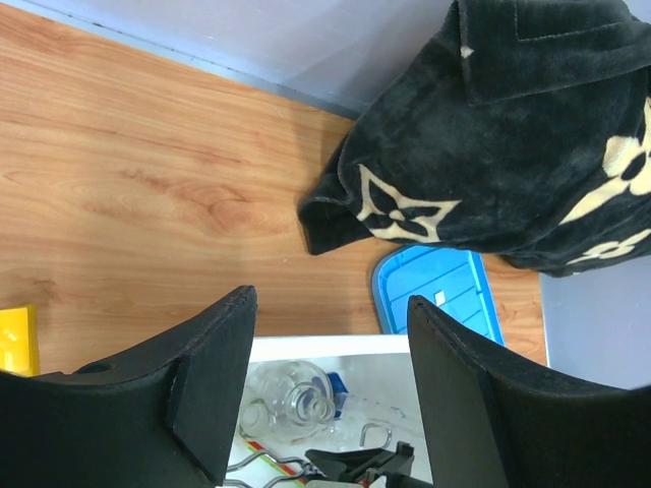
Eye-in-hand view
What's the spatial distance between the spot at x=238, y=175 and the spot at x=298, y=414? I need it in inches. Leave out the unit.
10.1
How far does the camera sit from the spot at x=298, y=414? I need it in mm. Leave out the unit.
374
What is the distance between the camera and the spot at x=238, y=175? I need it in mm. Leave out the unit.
439
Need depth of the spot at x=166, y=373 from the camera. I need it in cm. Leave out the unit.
7.2
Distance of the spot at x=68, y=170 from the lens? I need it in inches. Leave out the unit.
13.5
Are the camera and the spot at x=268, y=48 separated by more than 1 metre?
No
